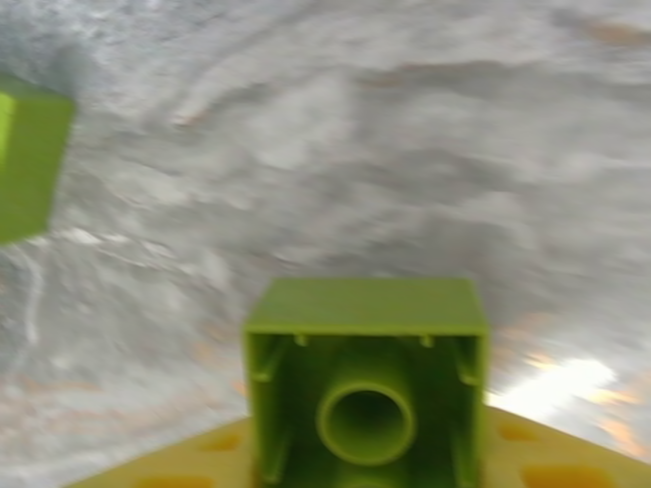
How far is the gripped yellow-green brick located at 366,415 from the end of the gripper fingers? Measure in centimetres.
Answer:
I estimate 1.4cm.
